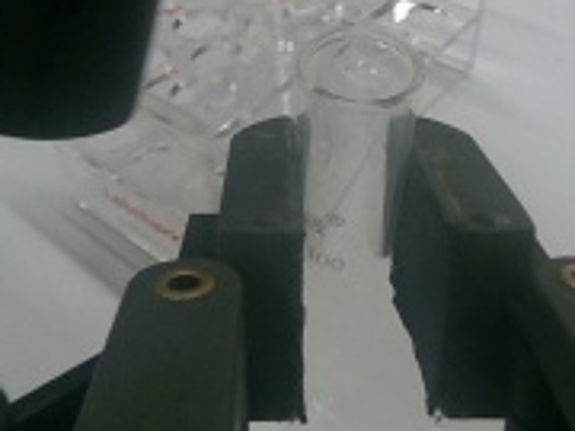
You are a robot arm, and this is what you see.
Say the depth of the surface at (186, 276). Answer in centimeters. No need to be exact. 7 centimeters or so.
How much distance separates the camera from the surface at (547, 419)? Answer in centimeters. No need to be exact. The surface at (547, 419) sits about 7 centimeters away.
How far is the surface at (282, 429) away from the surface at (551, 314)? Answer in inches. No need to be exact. Roughly 5 inches in a straight line.
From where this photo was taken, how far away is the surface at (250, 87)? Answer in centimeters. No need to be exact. Somewhere near 19 centimeters.
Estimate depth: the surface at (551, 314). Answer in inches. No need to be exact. Roughly 3 inches from the viewpoint.
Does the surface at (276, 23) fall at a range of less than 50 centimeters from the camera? yes
